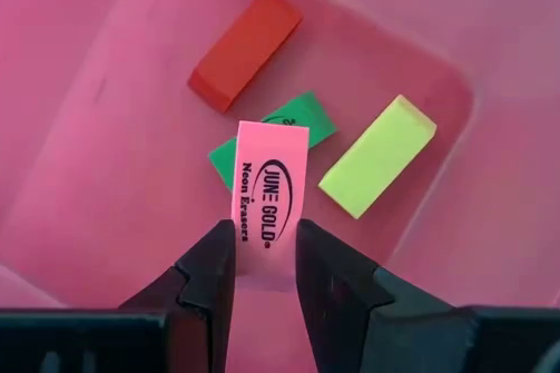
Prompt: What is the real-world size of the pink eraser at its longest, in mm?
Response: About 43 mm.

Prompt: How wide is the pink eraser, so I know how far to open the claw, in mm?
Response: About 20 mm.

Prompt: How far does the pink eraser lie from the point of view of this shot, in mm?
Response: About 104 mm.

